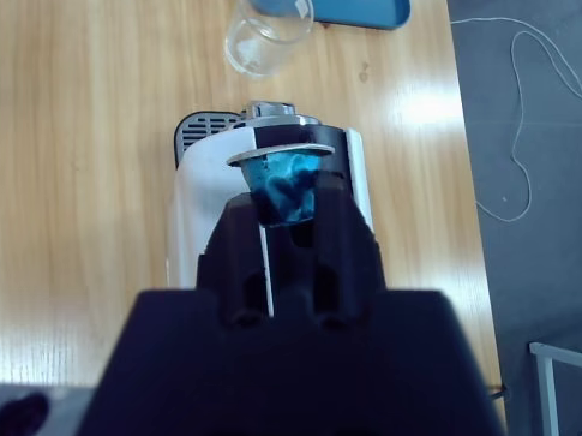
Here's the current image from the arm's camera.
Q: Give me the depth of the blue capsule at 282,183. Report lengths in cm.
A: 11.2
Q: How far away does the point at 223,7 sit from the point where this was shot (cm)?
A: 38.6
Q: How far do you reckon the blue capsule at 282,183 is from the point at 376,55 (cm)?
A: 42.2
